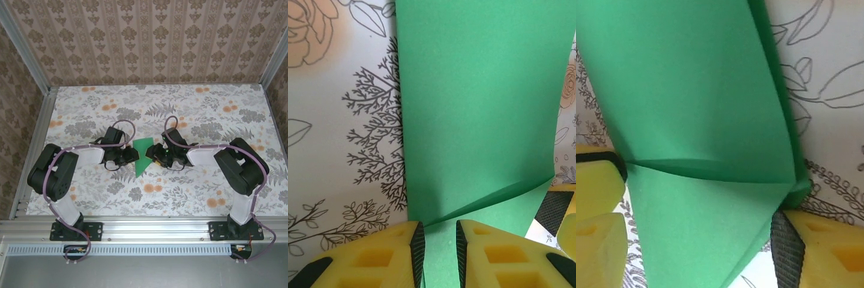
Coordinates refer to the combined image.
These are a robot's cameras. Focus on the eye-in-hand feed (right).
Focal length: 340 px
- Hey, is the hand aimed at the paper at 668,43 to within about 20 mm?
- no
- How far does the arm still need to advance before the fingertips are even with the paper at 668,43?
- around 3.1 cm
